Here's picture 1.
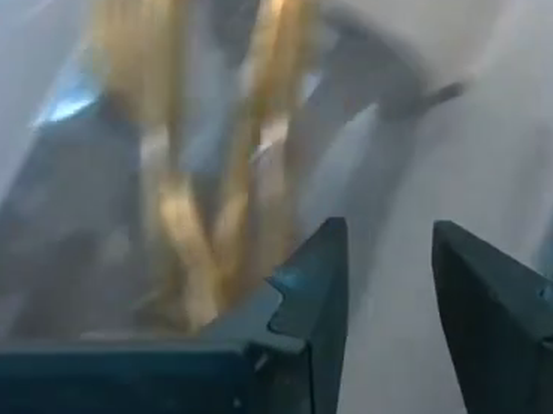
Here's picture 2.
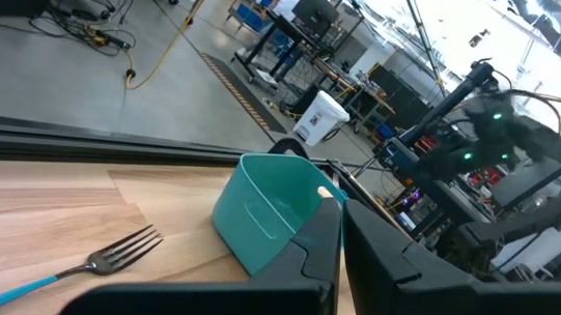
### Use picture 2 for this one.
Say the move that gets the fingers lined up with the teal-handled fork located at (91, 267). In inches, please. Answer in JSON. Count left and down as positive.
{"left_in": 6.6, "down_in": 4.0}

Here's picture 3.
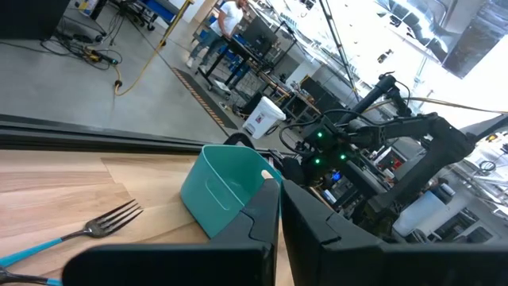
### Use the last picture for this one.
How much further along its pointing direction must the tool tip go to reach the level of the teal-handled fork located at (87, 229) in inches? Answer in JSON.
{"result_in": 4.0}

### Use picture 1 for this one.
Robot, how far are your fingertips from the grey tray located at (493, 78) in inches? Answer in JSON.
{"result_in": 5.0}

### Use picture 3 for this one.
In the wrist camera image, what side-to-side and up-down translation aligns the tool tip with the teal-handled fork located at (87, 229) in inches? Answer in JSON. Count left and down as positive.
{"left_in": 6.7, "down_in": 4.0}

